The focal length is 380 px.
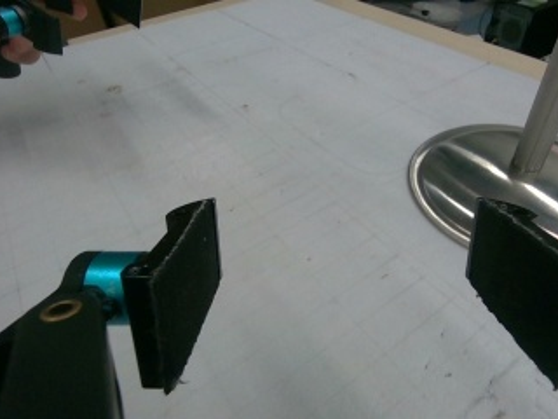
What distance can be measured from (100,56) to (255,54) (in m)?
0.20

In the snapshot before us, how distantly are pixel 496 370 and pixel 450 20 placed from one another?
2.53 metres

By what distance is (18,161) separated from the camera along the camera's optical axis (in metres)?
0.34

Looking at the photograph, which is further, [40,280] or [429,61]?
[429,61]

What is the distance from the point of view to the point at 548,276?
71 mm

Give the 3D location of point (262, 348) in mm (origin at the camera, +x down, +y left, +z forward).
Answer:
(69, 8, 190)

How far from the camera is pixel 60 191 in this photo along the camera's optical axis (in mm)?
301

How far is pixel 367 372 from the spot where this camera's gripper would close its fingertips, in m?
0.10

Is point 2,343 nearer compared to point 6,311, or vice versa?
point 2,343

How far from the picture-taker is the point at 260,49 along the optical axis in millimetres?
466

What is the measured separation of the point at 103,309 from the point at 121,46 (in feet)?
1.76

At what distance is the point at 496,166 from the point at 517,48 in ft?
4.63

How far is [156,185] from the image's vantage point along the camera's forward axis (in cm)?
29.4

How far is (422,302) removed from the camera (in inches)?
7.77

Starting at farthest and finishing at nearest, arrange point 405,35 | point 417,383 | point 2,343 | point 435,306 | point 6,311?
point 405,35, point 6,311, point 435,306, point 417,383, point 2,343

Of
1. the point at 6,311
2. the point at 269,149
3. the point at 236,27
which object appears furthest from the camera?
the point at 236,27

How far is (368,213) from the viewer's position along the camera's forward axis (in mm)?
248

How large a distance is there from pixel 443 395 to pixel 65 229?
0.831 feet

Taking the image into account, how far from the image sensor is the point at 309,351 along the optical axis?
0.19m

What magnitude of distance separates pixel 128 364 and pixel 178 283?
0.14m

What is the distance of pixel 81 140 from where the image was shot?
1.154ft

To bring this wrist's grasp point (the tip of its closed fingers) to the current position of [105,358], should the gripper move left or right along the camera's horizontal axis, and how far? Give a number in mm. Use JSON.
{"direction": "left", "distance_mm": 40}

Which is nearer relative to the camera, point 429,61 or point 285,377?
point 285,377

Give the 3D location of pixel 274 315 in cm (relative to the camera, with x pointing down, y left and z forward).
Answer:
(5.6, 0.2, 20.3)

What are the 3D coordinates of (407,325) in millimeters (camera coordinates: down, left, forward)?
(59, -66, 189)

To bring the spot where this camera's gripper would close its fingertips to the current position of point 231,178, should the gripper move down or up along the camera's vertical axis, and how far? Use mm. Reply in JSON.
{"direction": "up", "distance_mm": 29}

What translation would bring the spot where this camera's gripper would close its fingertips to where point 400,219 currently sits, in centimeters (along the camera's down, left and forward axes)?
(0.0, -6.3, 13.0)
